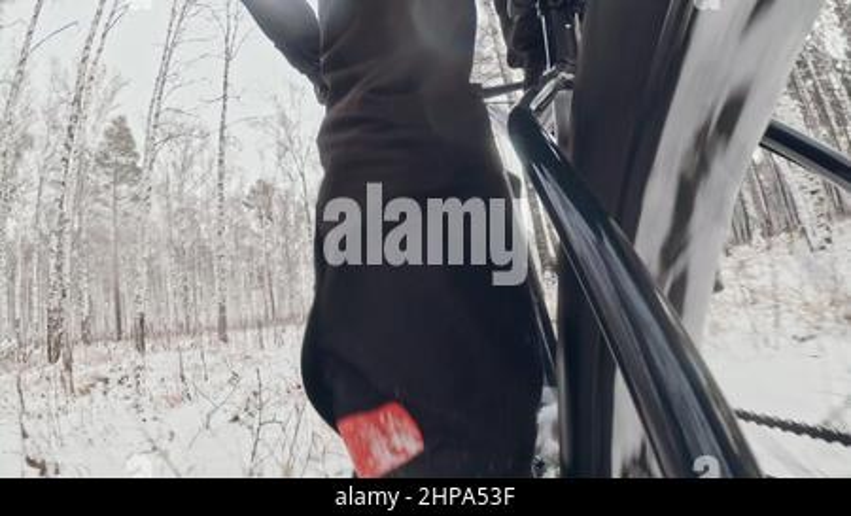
Edge to edge, how wide is the red label on pant leg, in centimeters? No need to be exact. Don't use digits. five centimetres
How much distance lies between the red label on pant leg @ (381, 439) and the black bicycle frame tube @ (634, 312), point to point, in centimeters? No need to be exact. Don't use digits. twenty-three centimetres
Estimate the camera's range to the black bicycle frame tube @ (634, 312). Measure in centimeters. No need to be exact. Don't use digits. thirty-five centimetres
